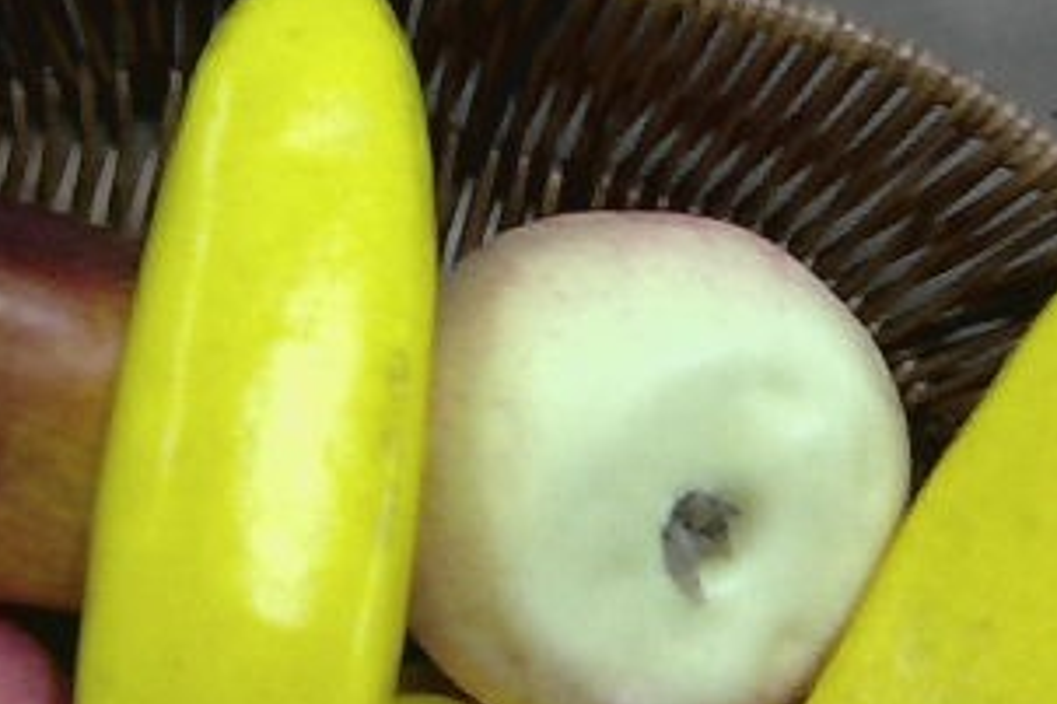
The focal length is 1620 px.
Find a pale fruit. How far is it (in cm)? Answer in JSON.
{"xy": [666, 422], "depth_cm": 21.5}
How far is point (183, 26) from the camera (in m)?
0.265
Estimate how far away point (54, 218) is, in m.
0.237
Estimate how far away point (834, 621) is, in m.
0.221
